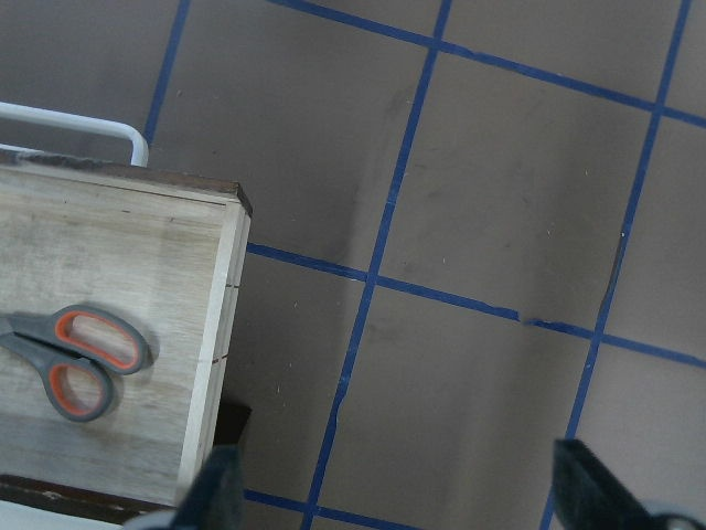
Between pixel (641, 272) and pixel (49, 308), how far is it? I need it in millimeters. 538mm
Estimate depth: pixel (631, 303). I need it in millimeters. 521mm
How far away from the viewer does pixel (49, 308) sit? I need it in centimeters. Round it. 38cm
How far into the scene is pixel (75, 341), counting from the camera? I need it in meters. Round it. 0.37m
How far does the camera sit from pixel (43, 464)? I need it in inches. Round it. 15in
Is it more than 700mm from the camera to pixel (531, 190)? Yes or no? no
